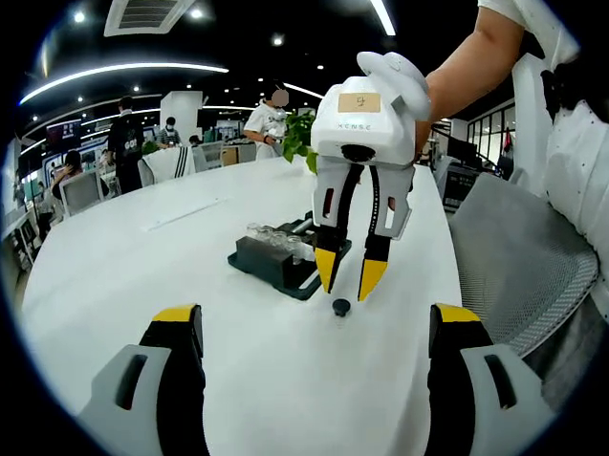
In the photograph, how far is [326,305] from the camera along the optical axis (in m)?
0.213

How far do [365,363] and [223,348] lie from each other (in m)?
0.130

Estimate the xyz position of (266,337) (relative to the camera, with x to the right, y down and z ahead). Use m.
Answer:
(-0.037, 0.106, 0.172)

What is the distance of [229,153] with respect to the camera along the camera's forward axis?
15.258 ft

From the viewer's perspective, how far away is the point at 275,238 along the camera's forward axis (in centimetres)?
24.8

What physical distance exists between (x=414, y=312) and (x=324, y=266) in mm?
121

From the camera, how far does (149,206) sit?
530 millimetres

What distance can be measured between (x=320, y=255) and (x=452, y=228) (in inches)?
15.11

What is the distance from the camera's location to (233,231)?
0.375m

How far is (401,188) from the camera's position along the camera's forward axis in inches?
6.00

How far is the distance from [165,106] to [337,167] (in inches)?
263.03

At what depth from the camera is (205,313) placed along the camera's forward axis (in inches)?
7.58

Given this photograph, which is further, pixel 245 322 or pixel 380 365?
pixel 245 322

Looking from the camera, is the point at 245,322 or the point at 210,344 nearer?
the point at 210,344

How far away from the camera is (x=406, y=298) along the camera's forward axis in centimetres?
21.3

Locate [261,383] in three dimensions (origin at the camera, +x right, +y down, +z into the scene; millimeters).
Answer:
(-36, 127, 126)

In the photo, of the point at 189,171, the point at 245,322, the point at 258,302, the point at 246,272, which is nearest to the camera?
the point at 245,322

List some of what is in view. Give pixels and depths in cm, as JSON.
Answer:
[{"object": "vise", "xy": [277, 262], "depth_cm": 21.9}, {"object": "rubber stopper", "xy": [340, 307], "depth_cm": 19.4}]
